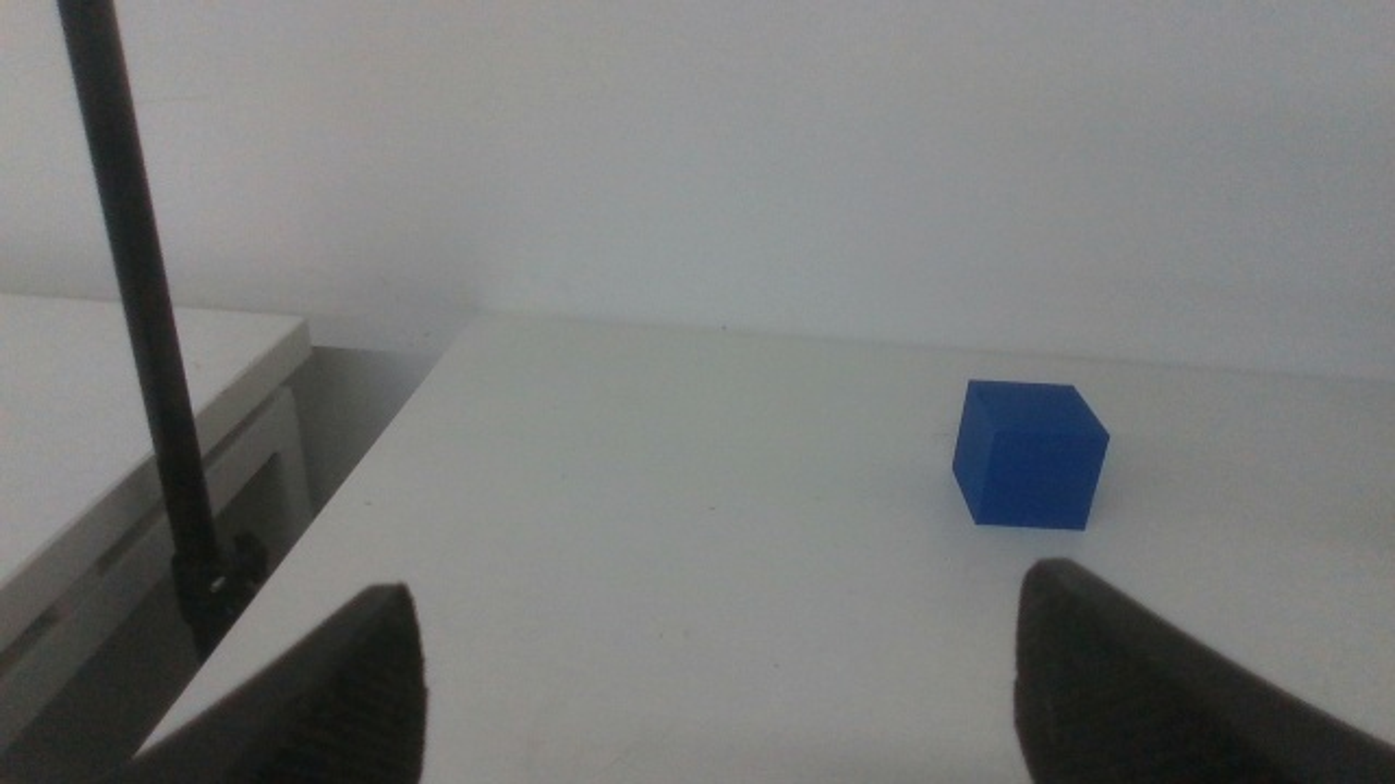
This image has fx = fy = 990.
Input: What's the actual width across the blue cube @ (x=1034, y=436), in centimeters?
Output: Roughly 7 centimeters.
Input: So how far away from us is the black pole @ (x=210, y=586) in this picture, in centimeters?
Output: Roughly 49 centimeters.
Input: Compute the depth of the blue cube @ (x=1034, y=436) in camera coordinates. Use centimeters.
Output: Roughly 44 centimeters.
